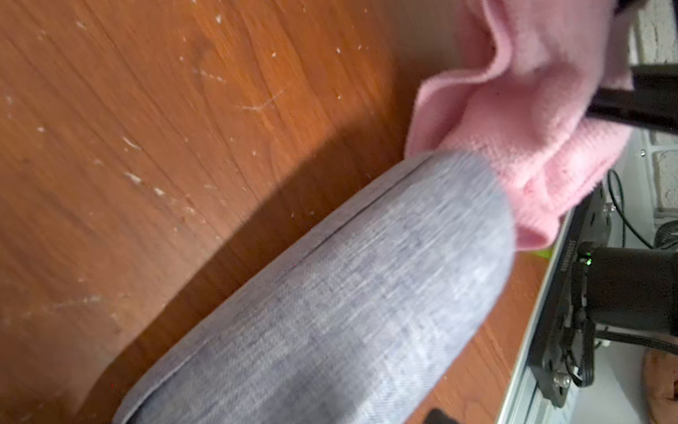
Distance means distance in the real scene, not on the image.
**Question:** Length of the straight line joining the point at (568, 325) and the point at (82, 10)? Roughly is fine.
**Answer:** Somewhere around 38 cm.

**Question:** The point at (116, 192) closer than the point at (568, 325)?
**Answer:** yes

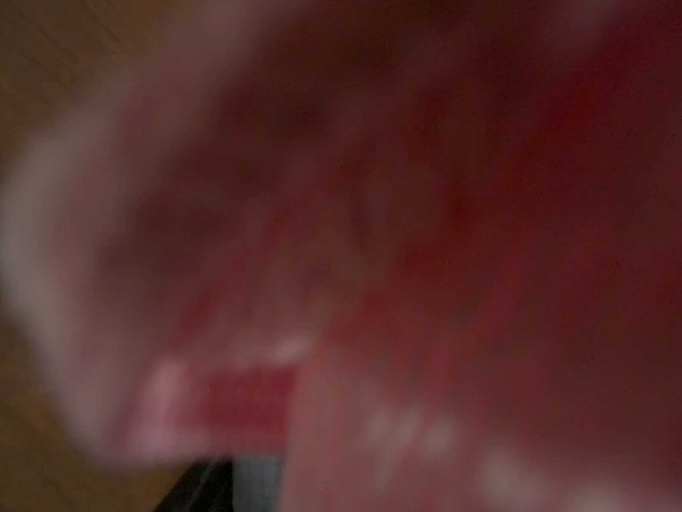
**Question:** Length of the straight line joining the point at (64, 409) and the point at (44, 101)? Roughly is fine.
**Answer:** Somewhere around 8 cm.

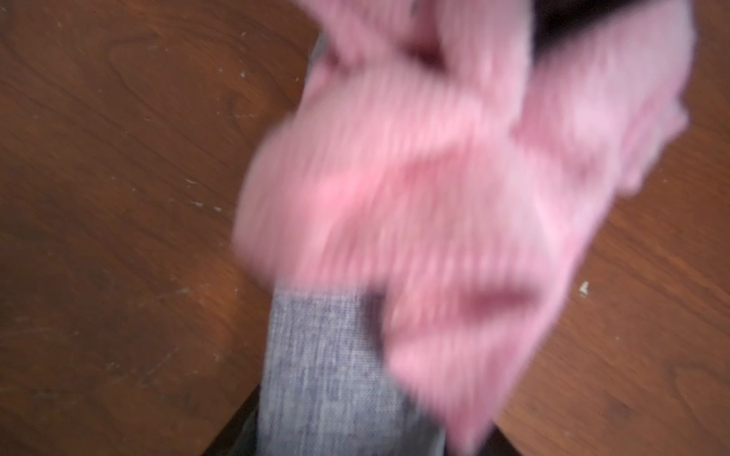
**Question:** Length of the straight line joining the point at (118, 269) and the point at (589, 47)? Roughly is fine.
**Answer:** Somewhere around 15 cm.

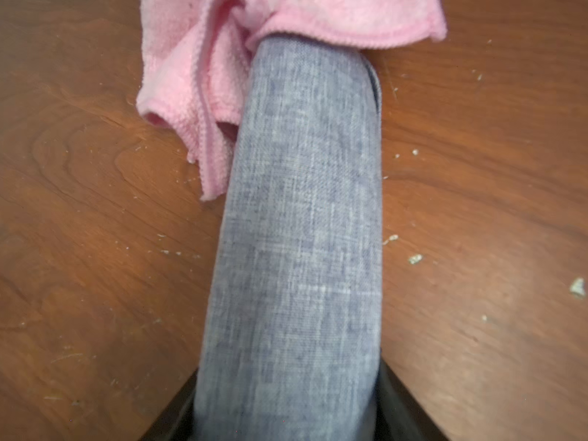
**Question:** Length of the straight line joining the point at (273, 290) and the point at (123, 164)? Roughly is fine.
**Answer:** Somewhere around 14 cm.

